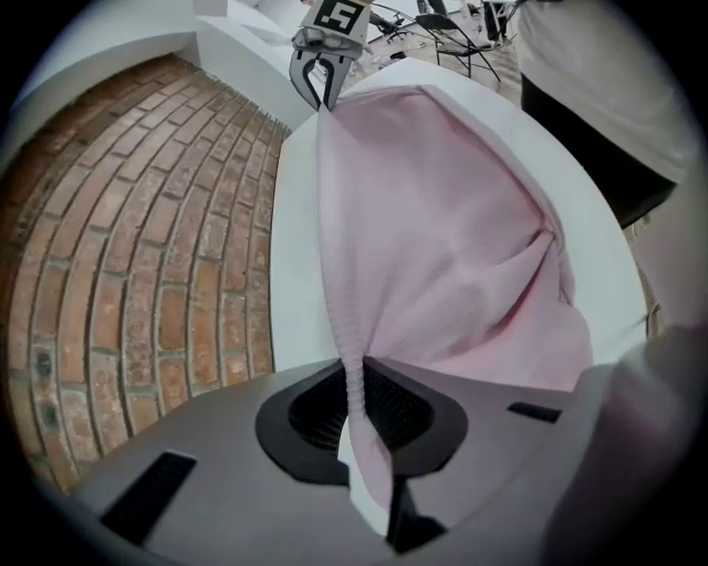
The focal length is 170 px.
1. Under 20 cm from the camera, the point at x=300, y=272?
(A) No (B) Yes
A
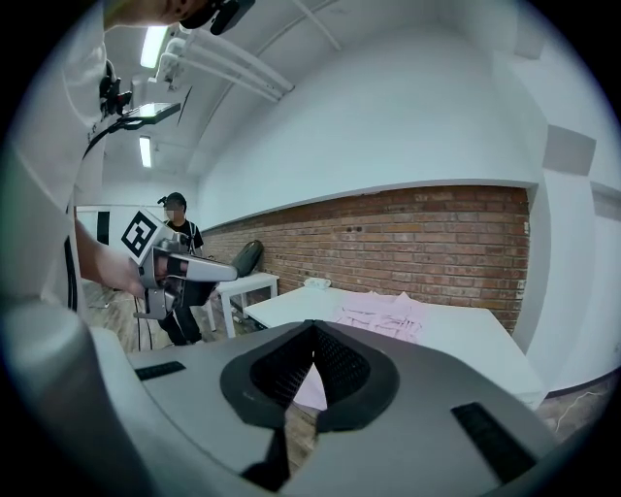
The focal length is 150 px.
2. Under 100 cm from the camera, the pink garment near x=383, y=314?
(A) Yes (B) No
A
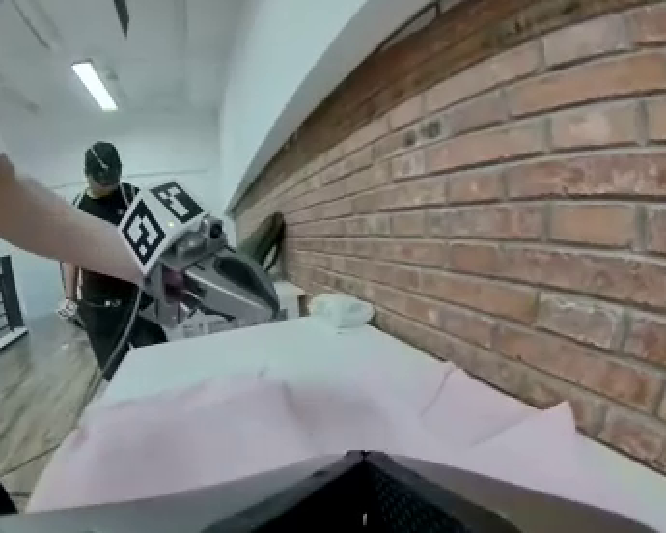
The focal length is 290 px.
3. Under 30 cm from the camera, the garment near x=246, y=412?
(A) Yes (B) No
B
